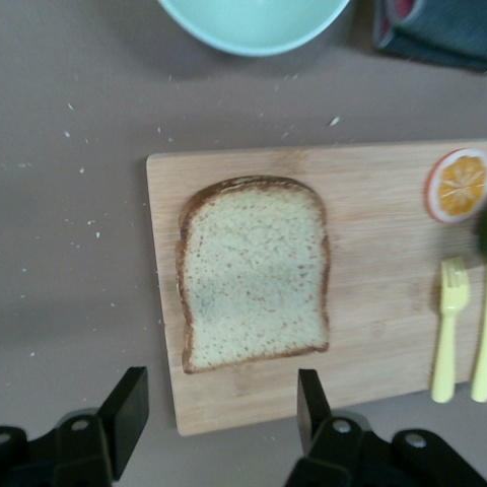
- Say how the jaws should travel, in their own frame, to arrive at the orange slice at [458, 185]. (in centimetres) No need to be exact.
- It needs 17 cm right, 9 cm up and 15 cm forward.
- How far is the yellow fork at [448, 325] from me, looking through this camera (centimetres)? No need to be exact.
- 35 cm.
- For this image, determine the depth of the wooden cutting board at [380, 304]. (in centimetres) No need to be exact.
- Somewhere near 33 cm.
- Is the wooden cutting board at [380, 304] to the gripper's left or to its right?
- Right, judging by the image.
